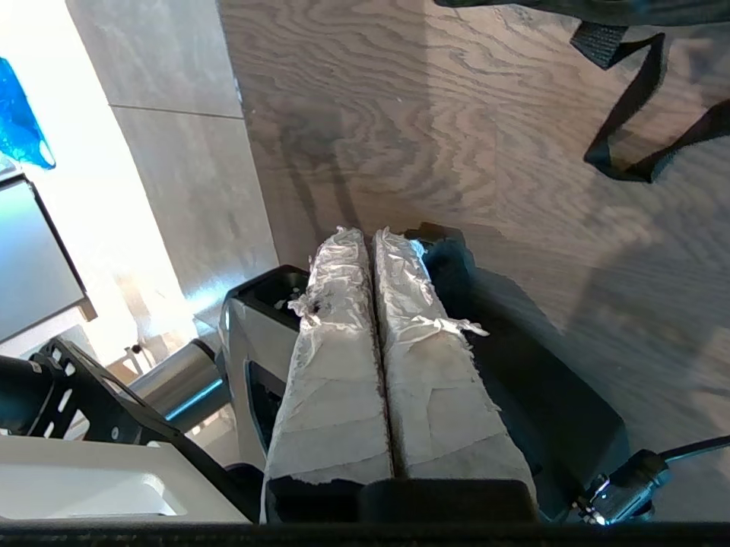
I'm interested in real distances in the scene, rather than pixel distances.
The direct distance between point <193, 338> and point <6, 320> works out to 1307 mm.
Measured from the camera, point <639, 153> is 434 mm away.
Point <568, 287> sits 544 mm from the camera.
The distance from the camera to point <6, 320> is 2179 mm.
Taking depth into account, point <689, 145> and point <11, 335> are 2702 mm apart.
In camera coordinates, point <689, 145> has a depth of 408 mm.
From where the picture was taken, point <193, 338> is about 1540 mm away.
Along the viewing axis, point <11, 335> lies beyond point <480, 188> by 1671 mm.
